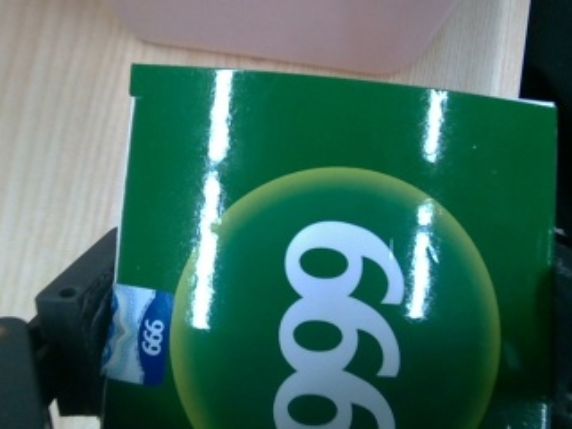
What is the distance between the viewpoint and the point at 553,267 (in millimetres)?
73

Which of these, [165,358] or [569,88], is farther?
[569,88]

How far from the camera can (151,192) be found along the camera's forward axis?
71 millimetres

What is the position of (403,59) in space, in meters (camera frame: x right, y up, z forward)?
(0.052, 0.069, 0.174)

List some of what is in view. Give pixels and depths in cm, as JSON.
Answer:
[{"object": "green carton", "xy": [326, 269], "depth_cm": 7.1}, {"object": "pink box", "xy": [281, 31], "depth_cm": 16.1}]

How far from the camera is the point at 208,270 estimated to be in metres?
0.07

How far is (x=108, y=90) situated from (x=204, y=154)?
0.487 ft

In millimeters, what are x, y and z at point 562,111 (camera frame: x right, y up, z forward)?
(144, 54, 205)

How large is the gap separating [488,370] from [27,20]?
24.5cm

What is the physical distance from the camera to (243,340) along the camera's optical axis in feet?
0.23

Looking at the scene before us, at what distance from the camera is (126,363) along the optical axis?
0.233 ft

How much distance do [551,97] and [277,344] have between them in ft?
0.69

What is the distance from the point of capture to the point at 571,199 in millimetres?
230

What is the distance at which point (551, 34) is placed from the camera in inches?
7.84

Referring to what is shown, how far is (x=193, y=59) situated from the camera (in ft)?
0.63

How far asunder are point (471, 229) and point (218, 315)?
0.05 metres

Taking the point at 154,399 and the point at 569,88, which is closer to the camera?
the point at 154,399
